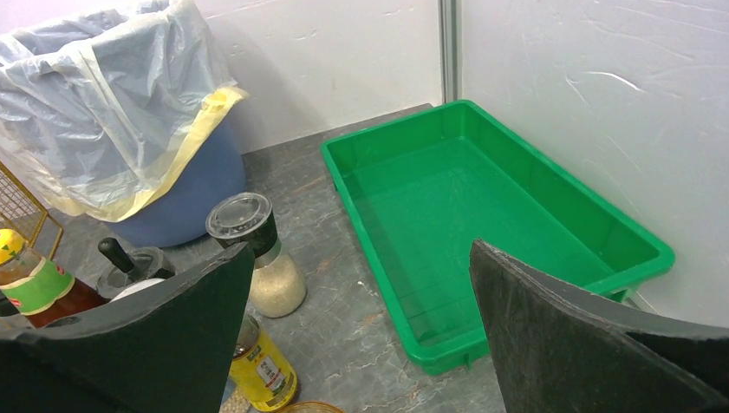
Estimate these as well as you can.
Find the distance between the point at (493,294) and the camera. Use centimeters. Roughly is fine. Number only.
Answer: 12
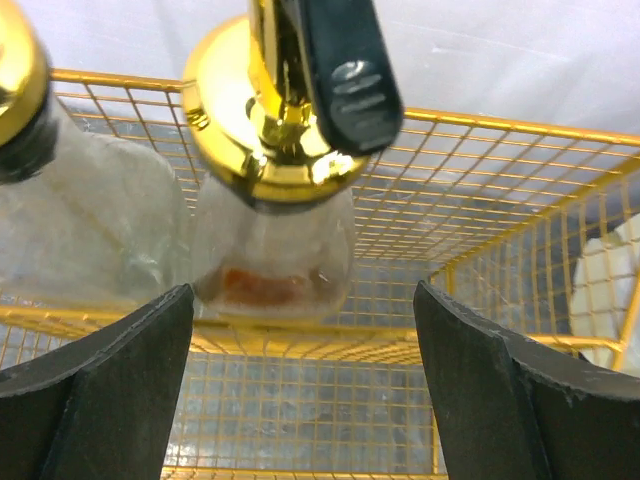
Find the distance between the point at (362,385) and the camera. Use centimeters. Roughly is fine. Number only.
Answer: 35
